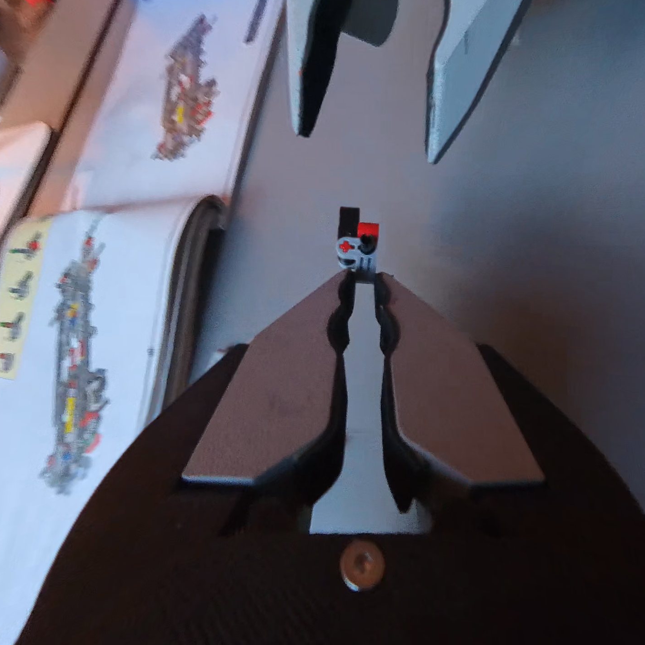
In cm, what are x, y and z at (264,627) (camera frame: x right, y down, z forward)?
(-0.7, 3.7, 4.7)

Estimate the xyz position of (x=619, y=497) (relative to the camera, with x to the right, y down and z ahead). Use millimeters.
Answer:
(50, 29, 57)

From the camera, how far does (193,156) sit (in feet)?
0.903

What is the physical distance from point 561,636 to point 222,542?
0.045m

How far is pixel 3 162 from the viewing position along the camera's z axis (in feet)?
1.446

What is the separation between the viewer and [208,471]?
0.070 metres

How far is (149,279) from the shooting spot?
0.735 feet

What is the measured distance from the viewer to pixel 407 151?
19.1 cm

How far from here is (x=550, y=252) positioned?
142 millimetres

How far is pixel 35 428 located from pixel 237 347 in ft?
0.770

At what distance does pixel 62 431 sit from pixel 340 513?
18.6 centimetres

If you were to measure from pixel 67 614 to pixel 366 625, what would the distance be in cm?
4.0

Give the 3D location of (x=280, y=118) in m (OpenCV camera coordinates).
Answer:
(-0.026, -0.139, 0.248)

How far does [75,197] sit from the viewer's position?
33.8cm

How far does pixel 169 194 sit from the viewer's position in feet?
0.904

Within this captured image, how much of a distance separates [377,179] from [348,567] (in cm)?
18.5

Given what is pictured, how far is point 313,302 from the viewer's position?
4.42 inches
